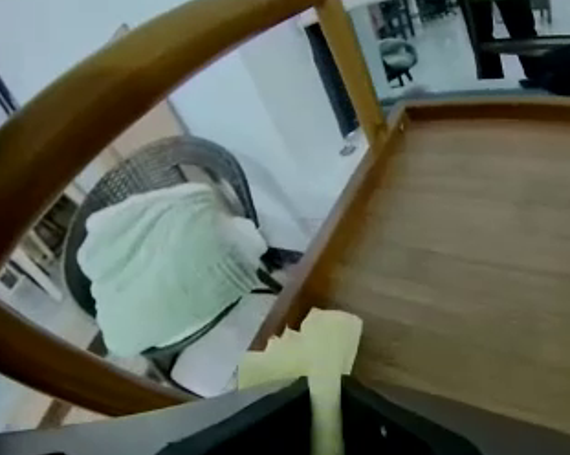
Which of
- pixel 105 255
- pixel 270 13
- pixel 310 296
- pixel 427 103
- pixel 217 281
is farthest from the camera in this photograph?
pixel 105 255

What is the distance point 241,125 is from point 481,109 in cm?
60.3

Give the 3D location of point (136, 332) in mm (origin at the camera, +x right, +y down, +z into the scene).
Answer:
(-301, 205, 509)

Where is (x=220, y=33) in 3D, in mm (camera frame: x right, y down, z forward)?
(-25, -71, 92)

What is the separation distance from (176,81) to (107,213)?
2.377 feet

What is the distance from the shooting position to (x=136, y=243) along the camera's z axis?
590mm

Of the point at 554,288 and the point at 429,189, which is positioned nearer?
the point at 554,288

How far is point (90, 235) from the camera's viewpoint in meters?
0.627

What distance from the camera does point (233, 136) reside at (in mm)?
736

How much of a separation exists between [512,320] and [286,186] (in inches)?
27.59

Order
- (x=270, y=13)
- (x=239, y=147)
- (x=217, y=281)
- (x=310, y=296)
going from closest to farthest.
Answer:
(x=270, y=13) < (x=310, y=296) < (x=217, y=281) < (x=239, y=147)

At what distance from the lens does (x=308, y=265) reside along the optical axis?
149 millimetres

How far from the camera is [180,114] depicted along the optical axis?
0.800 m

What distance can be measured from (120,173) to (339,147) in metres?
0.655

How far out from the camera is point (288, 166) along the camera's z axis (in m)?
0.699

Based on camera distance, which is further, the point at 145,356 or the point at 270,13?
the point at 145,356

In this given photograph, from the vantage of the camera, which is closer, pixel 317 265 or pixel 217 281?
pixel 317 265

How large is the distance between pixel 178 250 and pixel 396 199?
18.24 inches

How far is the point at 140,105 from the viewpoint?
0.077 metres

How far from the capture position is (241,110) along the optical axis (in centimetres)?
64.7

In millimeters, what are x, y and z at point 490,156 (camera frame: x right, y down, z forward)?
(130, -48, 148)

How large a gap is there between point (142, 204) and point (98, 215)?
138 millimetres

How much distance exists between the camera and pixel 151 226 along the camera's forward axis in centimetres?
60.7
